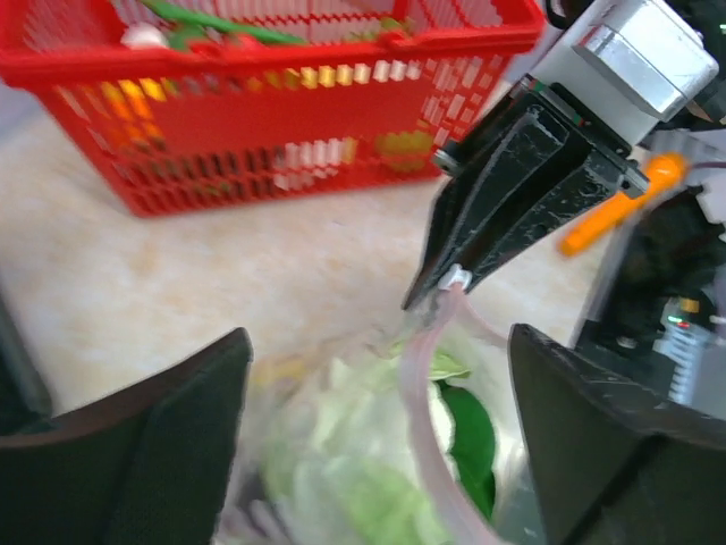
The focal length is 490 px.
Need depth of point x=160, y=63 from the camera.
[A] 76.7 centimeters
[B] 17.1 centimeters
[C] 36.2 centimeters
C

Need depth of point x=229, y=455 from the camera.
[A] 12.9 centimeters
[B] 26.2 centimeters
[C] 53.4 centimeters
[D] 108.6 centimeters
A

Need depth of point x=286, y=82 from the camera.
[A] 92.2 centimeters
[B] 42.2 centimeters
B

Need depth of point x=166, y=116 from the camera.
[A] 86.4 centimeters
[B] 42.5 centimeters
B

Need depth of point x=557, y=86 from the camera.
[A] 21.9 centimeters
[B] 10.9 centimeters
A

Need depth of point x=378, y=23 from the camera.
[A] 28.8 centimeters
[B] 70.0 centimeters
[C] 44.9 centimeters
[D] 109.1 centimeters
B

